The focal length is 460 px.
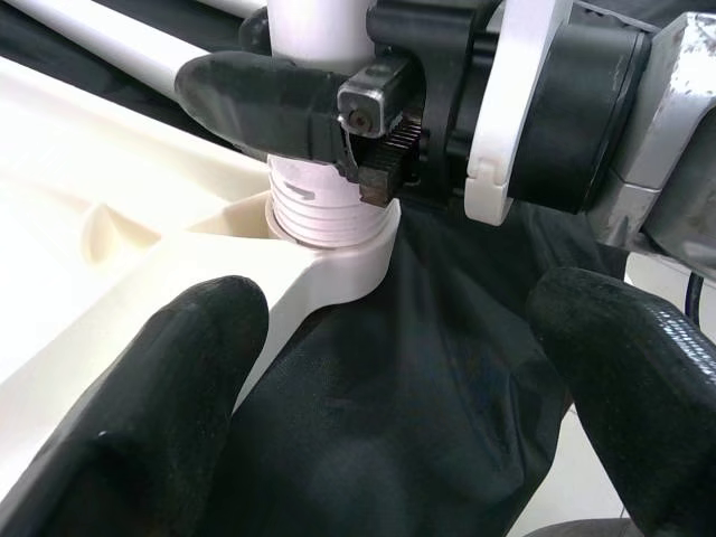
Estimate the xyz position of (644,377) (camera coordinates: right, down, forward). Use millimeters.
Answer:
(40, 16, 65)

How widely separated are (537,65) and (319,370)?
0.154 m

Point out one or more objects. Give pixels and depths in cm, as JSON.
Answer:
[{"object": "corner socket", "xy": [352, 254], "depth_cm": 19.4}]

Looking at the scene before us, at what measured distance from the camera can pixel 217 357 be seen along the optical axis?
0.075 meters

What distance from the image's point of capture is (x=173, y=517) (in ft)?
0.203

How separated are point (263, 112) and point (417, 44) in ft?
0.144

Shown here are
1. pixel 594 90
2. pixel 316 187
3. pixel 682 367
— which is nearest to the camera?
pixel 682 367

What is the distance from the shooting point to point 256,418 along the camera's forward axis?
189mm

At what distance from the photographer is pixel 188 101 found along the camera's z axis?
0.444 ft

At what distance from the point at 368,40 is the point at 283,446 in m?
0.150

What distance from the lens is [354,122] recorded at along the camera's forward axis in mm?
98

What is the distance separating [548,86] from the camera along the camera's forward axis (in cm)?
9.6

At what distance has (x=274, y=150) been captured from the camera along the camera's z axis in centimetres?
12.8

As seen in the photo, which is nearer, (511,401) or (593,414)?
(593,414)

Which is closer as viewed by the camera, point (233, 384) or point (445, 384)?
point (233, 384)

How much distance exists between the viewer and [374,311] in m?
0.228

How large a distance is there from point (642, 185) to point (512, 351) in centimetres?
13.8

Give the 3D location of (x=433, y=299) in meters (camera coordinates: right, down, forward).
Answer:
(0.036, 0.018, 0.232)
